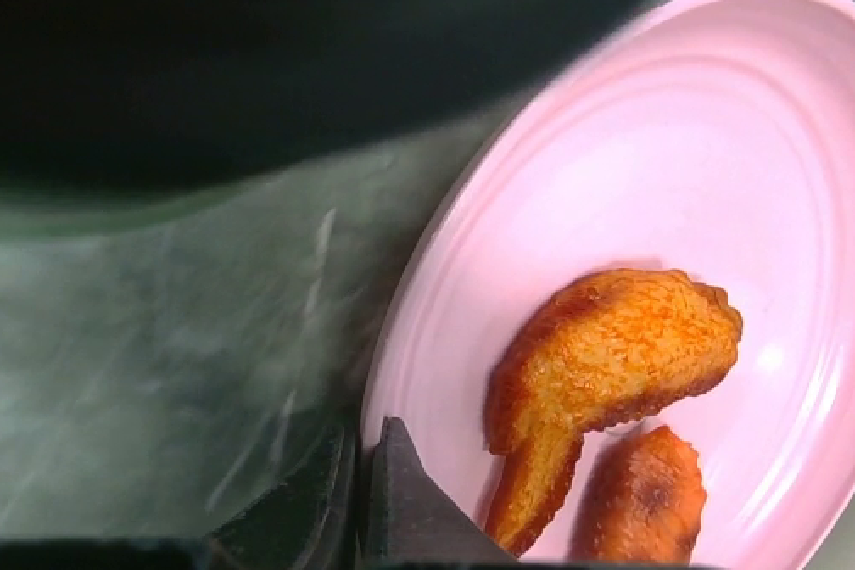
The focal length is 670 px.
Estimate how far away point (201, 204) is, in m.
0.126
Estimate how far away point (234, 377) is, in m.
0.136
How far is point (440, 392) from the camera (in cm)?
15.0
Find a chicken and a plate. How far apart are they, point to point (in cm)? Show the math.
Chicken: pixel (645, 497), depth ≈ 18.4 cm
Plate: pixel (738, 143), depth ≈ 17.1 cm
Gap across the image ≈ 9.7 cm
Depth gap = 18.4 − 17.1 = 1.3 cm
Total distance = √(gap across the image² + depth gap²) = √(9.7² + 1.3²) = 9.8 cm
